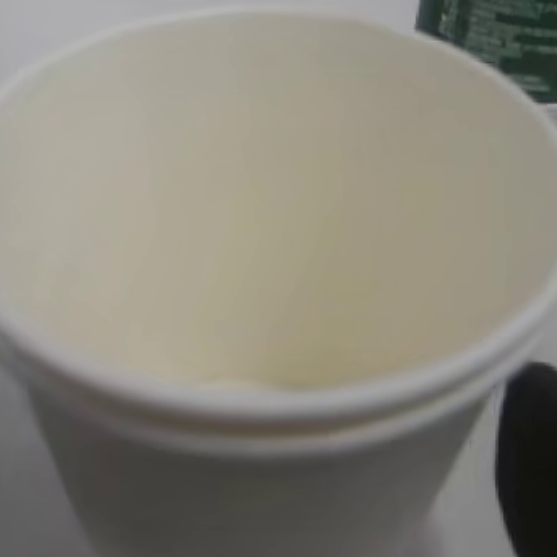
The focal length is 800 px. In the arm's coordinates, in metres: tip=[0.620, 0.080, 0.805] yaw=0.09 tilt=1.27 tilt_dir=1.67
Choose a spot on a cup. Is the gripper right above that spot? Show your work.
Cup: at (260, 224)
Going straight down, the gripper lands at: (256, 527)
Gap right in the picture ≈ 0.002 m
Gap up in the picture ≈ 0.027 m
Picture right, in the arm's axes = (cos(yaw), sin(yaw)) = (cos(0.09), sin(0.09)) = (0.996, 0.090)
Picture up, in the arm's axes = (-sin(yaw), cos(yaw)) = (-0.090, 0.996)
Move = gap right * picture right + gap up * picture up = 0.002 * (0.996, 0.090) + 0.027 * (-0.090, 0.996) = (0.000, 0.027) m
Goal = tip + move = (0.620, 0.080) + (0.000, 0.027) = (0.620, 0.107) m
Distance to move = sqrt(0.000^2 + 0.027^2) = 0.027 m
Lined up (within 0.02 m)? 0.027 >= 0.02, so no
